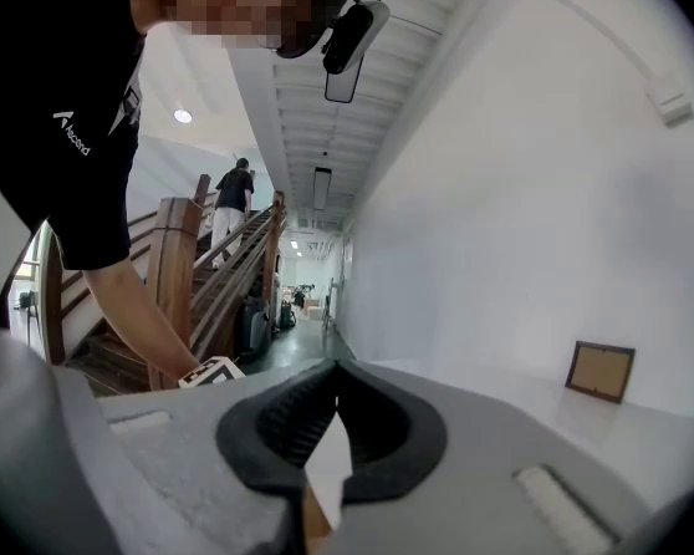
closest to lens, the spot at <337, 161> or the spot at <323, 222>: The spot at <337, 161>.
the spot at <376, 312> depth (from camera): 1.91m.
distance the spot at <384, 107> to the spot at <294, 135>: 1.13m.
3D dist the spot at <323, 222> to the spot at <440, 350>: 3.83m.
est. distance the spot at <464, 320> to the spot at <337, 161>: 2.58m.
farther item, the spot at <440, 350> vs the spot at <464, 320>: The spot at <440, 350>.
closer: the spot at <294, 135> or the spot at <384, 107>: The spot at <384, 107>.
